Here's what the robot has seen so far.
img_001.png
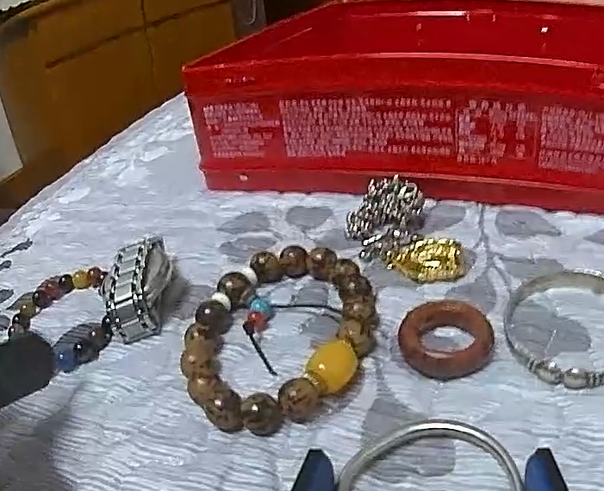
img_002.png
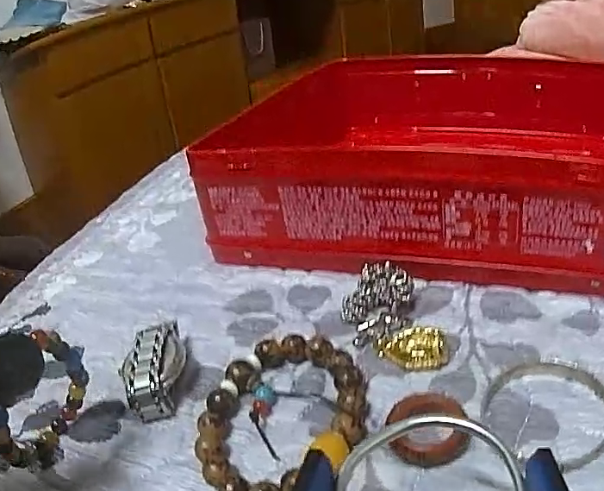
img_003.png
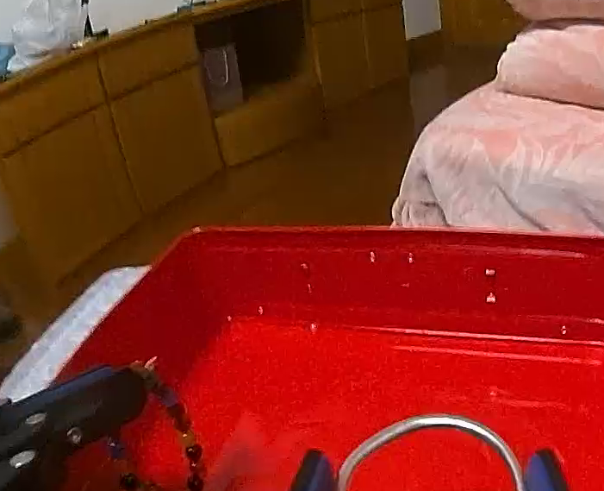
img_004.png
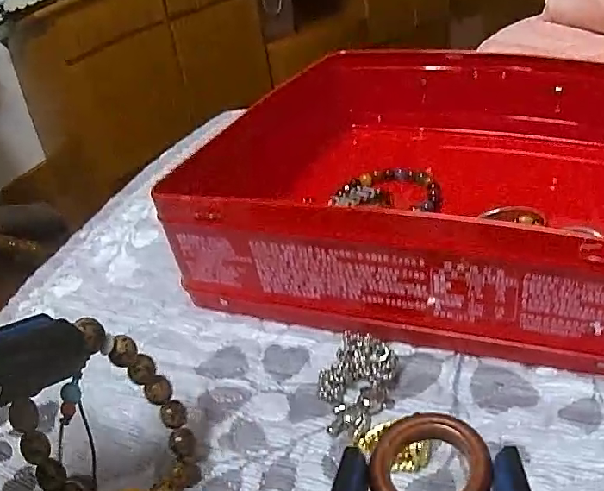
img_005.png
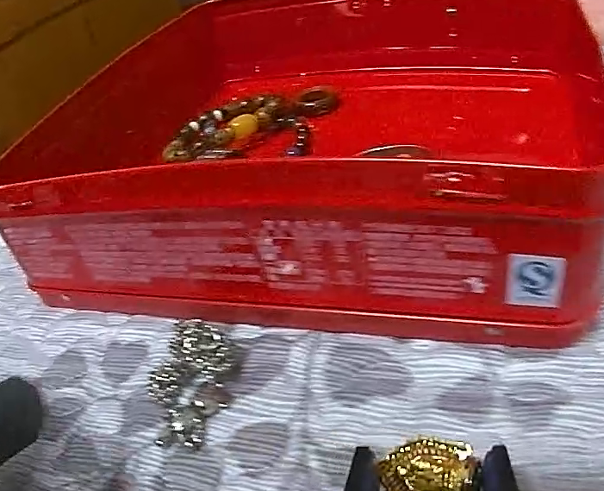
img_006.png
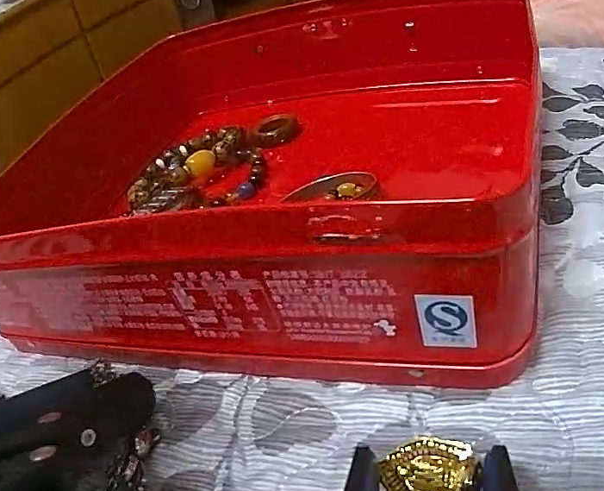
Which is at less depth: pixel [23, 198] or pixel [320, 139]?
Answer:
I'd say pixel [23, 198].
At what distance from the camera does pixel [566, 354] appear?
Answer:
Depth: 143 mm.
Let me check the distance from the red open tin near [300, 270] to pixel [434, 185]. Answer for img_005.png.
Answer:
roughly 54 mm
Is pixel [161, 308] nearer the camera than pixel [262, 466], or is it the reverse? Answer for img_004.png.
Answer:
I'd say pixel [262, 466].
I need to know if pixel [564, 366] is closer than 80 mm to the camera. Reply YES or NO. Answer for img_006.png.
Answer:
NO.
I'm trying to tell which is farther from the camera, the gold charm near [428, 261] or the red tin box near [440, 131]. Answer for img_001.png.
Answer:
It's the red tin box.
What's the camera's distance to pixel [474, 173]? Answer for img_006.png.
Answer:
About 233 mm.
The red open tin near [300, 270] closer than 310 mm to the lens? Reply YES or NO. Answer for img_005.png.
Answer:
YES.
